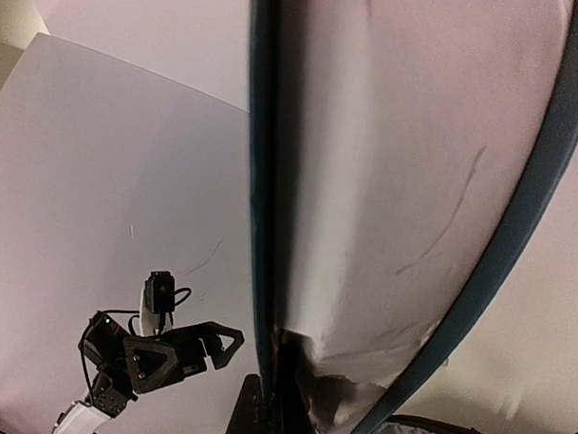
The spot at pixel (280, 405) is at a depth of 0.075 m.
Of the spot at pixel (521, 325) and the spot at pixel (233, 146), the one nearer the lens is the spot at pixel (521, 325).
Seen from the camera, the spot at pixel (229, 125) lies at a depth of 0.767 m.
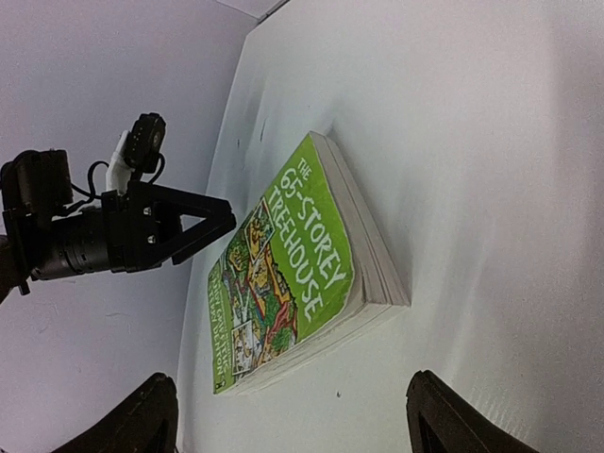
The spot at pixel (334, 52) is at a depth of 0.248 m.
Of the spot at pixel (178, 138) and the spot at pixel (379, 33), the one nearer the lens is the spot at pixel (379, 33).
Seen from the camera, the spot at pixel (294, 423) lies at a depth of 0.214 m.
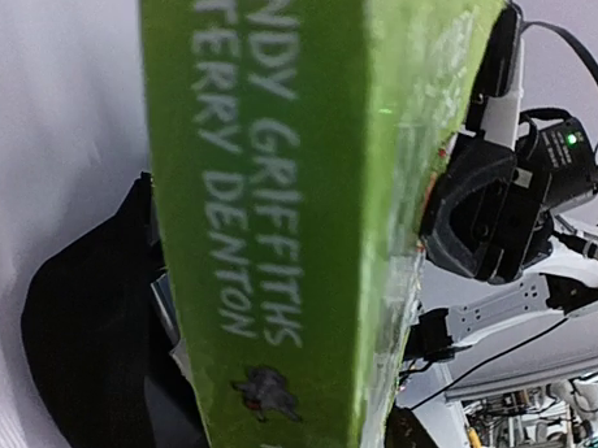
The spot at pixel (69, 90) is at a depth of 0.398 m.
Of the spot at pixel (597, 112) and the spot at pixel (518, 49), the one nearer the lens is the spot at pixel (518, 49).
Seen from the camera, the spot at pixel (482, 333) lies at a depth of 0.614 m.
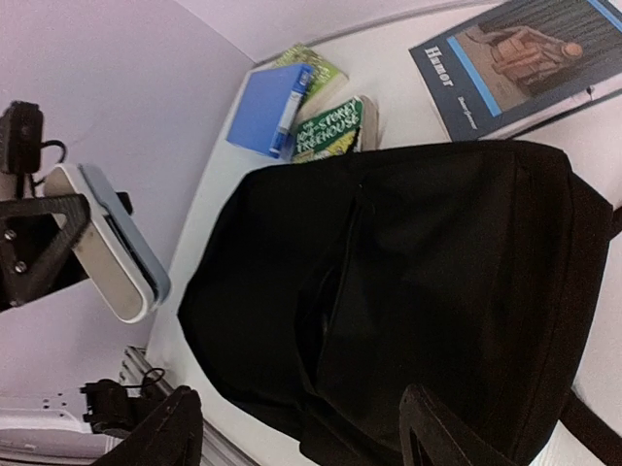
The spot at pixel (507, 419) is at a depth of 0.156 m.
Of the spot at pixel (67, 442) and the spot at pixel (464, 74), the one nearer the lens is the spot at pixel (464, 74).
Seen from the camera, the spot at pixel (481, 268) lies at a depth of 0.201 m.
